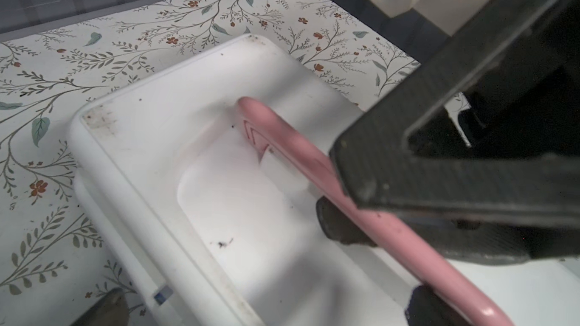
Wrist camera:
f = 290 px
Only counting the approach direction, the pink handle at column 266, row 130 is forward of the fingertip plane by 30 mm.
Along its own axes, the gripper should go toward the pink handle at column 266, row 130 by 0 mm right and 45 mm up.
